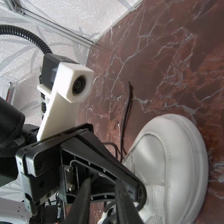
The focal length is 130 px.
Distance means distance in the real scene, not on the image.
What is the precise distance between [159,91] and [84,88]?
0.423ft

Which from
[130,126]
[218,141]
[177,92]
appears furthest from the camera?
[130,126]

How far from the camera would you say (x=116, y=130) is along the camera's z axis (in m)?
0.290

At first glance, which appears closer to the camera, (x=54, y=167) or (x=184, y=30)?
(x=54, y=167)

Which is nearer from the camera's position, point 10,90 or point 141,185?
point 141,185

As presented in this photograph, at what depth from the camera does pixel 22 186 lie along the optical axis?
114 mm

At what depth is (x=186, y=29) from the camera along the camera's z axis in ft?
0.616

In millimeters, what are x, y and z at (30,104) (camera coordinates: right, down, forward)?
(-468, -40, 686)

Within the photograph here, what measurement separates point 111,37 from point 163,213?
46.6cm

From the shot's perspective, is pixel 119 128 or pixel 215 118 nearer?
pixel 215 118

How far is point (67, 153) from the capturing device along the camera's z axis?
122mm

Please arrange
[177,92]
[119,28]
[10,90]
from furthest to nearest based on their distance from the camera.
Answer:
[10,90], [119,28], [177,92]

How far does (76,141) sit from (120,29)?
14.74 inches

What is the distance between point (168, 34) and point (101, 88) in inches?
9.74

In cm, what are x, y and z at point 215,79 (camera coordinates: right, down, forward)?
(10.9, -3.2, 14.5)

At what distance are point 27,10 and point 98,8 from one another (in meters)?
0.387

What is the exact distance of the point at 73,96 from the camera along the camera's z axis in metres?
0.118

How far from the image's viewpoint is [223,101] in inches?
5.31

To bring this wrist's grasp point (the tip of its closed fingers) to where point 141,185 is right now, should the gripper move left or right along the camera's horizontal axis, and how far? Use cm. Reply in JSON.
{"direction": "right", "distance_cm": 3.4}

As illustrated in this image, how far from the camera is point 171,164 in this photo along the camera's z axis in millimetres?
120

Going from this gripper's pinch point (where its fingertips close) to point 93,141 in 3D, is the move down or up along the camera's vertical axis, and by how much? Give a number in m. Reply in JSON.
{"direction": "up", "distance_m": 0.021}

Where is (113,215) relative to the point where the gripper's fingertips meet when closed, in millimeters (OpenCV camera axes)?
(11, 53, 43)

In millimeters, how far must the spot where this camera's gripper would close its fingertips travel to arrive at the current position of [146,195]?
44

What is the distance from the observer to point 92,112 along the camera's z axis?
1.510 ft

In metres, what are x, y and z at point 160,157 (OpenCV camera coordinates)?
(0.046, 0.041, 0.126)

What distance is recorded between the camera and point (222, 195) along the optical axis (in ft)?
0.397

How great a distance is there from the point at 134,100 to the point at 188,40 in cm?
11.8
